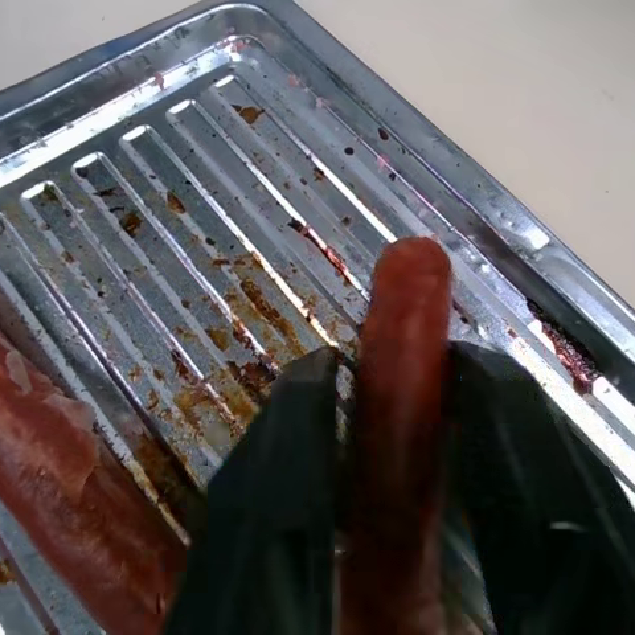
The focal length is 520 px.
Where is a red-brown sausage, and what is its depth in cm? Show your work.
Location: (404, 285)
Edges: (354, 435), (442, 437)
Size in pixels = sqrt((442 - 354)**2 + (437 - 435)**2) = 88 px
Actual size ~ 1.5 cm
Depth = focal length * actual size / size in pixels = 520 * 1.5 / 88 = 8.9 cm
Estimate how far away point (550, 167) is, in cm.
12.7
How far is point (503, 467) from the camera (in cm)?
6.4
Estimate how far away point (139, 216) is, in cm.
12.4
